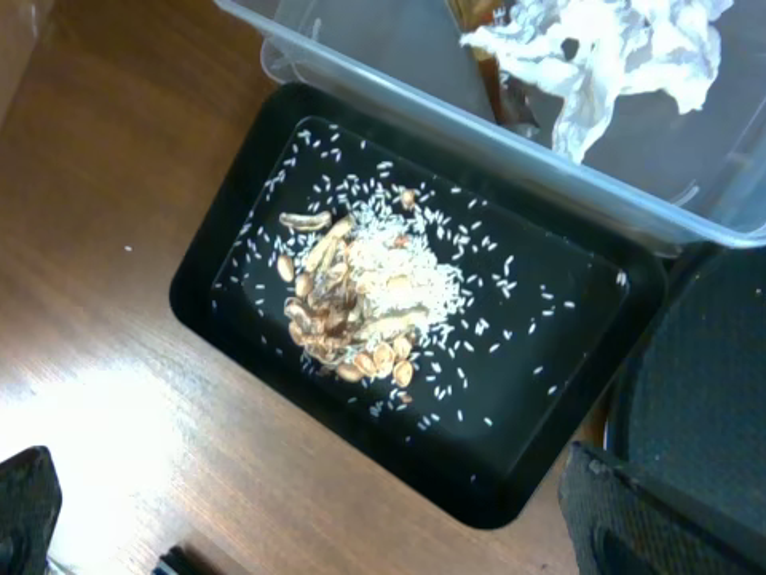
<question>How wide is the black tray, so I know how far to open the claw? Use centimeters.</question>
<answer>20.0 cm.</answer>
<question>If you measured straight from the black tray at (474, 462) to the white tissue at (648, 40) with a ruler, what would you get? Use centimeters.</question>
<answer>26.7 cm.</answer>
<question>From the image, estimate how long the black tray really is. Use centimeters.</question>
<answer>28.1 cm.</answer>
